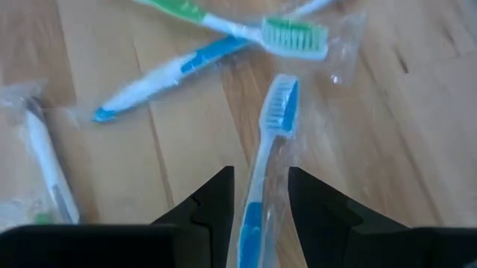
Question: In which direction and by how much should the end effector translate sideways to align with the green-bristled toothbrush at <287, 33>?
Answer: Right by 0.010 m.

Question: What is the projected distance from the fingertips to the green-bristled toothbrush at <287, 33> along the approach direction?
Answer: 0.016 m.

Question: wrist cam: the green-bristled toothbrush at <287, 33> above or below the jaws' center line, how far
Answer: Up by 0.060 m.

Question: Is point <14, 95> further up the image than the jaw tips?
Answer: Yes.

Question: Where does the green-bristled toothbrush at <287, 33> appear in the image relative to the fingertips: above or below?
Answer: Above.

